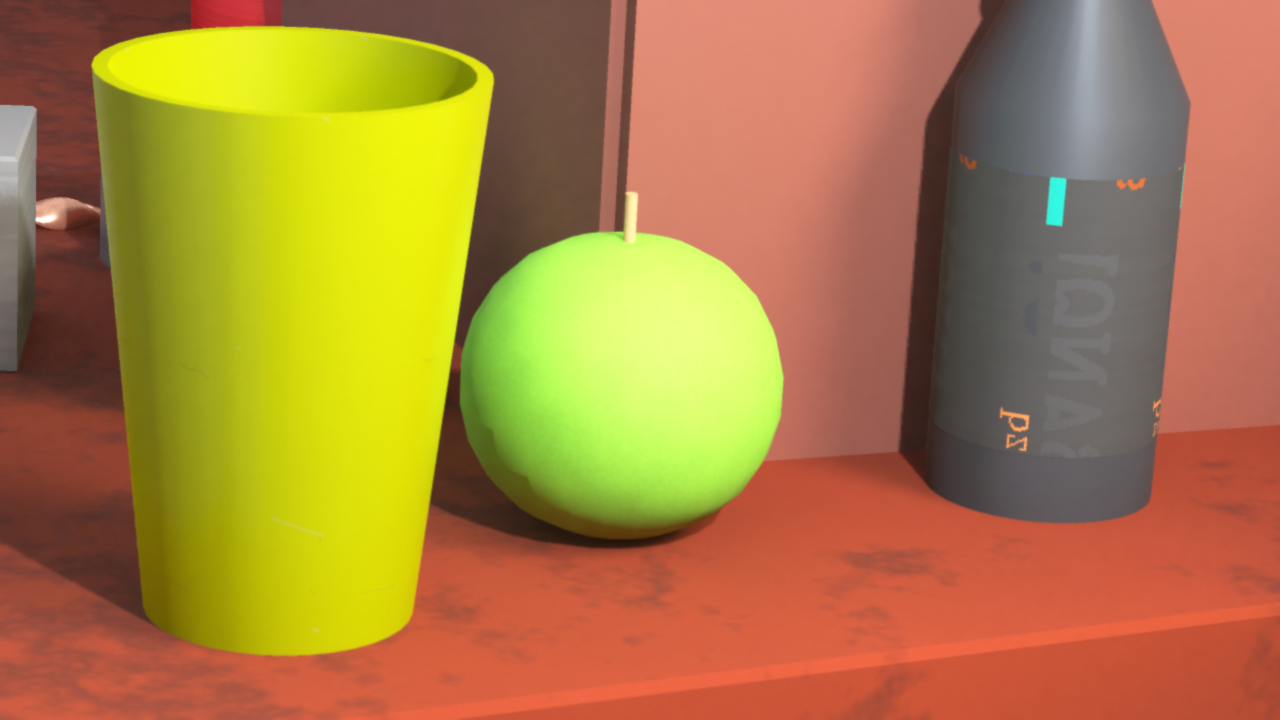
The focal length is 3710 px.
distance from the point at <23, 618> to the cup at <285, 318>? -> 8.8 cm
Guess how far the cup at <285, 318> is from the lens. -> 67.9 cm
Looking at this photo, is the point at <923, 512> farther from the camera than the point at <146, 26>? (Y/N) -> N
